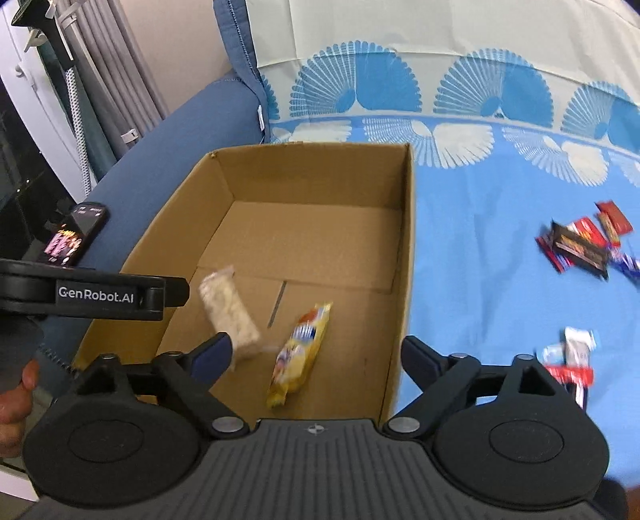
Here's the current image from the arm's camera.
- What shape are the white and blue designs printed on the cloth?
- They are shaped like fanned seashells.
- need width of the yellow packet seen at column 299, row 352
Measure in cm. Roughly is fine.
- Approx. 3 centimetres
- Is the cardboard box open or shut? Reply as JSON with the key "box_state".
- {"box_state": "open"}
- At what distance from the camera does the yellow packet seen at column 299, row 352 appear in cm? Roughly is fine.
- Approx. 27 centimetres
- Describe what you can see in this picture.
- A black gripper reaches over a cardboard box holding two wrapped items, beside a blue and white shell-patterned cloth with small wrapped snacks scattered on it.
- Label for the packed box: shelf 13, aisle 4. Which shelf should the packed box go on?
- The packed box should go on shelf 13.
